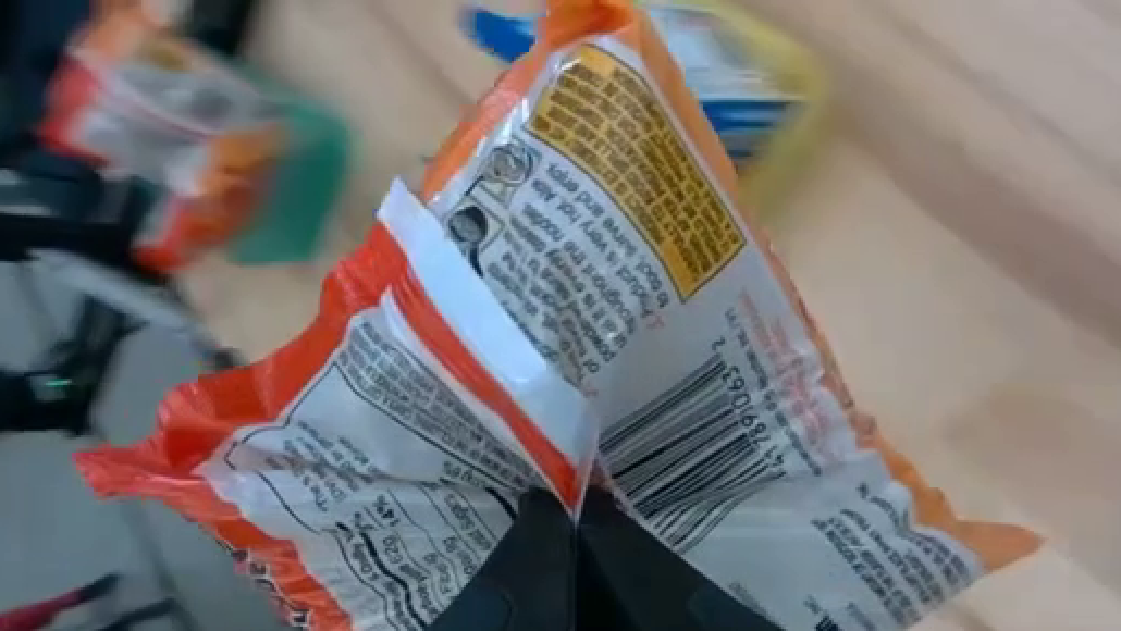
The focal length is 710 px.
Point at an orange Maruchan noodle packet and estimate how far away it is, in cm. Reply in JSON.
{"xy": [562, 340], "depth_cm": 10.8}
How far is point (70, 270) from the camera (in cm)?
63.9
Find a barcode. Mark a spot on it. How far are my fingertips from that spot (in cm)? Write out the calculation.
Where the fingertips would meet: at (573, 517), depth ≈ 10.9 cm
Barcode: at (688, 460), depth ≈ 12.1 cm
Ahead = object depth - fingertip depth = 12.1 - 10.9 = 1.2 cm
Right of the fingertips ≈ 2.1 cm
Down from the fingertips ≈ -0.8 cm
Distance = sqrt(ahead^2 + right^2 + down^2) = sqrt(1.2^2 + 2.1^2 + (-0.8)^2) = 2.5 cm
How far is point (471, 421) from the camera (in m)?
0.110
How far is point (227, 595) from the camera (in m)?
2.265
